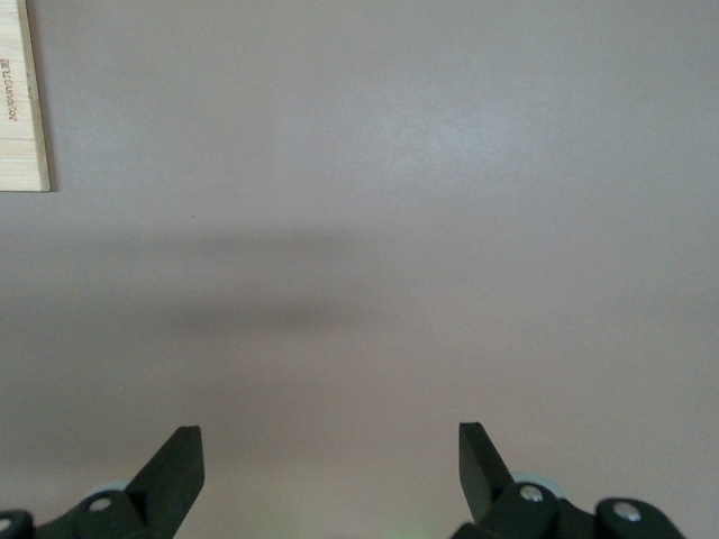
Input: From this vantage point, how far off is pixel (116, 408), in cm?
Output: Around 62.8 cm.
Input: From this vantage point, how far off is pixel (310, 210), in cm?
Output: Around 56.1 cm.
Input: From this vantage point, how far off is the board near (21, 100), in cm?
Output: Around 52.3 cm.
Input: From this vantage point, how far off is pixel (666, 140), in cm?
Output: Around 53.0 cm.
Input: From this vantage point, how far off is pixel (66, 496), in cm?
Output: Around 66.2 cm.
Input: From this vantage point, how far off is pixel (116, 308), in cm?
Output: Around 59.6 cm.
